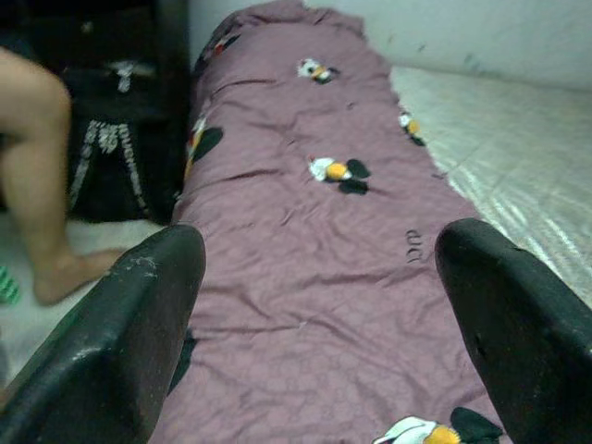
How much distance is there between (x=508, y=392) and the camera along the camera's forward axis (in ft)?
0.231

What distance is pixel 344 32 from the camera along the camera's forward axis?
114.9cm

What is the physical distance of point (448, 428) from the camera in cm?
36.4

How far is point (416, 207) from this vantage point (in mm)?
654

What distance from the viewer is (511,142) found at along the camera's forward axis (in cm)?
97.9

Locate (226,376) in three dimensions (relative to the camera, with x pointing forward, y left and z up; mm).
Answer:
(395, 75, -163)

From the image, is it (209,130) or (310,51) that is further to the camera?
(310,51)

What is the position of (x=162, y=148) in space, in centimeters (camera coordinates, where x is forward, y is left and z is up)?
(101.7, 36.7, 19.7)

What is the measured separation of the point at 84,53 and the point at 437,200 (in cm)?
87.6

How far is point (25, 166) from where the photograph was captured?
0.732 m

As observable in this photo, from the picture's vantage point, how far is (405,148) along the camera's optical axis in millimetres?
819

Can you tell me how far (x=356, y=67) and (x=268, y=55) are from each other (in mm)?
259

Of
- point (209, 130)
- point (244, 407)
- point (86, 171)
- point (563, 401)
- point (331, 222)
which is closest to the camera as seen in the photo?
point (563, 401)

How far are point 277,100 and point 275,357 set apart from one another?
0.637 meters

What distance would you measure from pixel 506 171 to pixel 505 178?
0.122 ft

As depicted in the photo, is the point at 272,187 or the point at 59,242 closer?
the point at 272,187

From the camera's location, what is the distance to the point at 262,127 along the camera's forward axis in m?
0.789

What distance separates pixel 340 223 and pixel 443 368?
259mm

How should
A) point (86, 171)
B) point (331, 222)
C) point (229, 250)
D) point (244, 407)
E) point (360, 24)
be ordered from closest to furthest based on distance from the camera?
point (244, 407)
point (229, 250)
point (331, 222)
point (86, 171)
point (360, 24)

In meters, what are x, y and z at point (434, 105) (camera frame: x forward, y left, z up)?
(1.092, -0.398, 0.337)

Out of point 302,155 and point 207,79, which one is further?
point 207,79

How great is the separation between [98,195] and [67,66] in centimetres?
32.5

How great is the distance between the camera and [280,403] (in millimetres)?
374
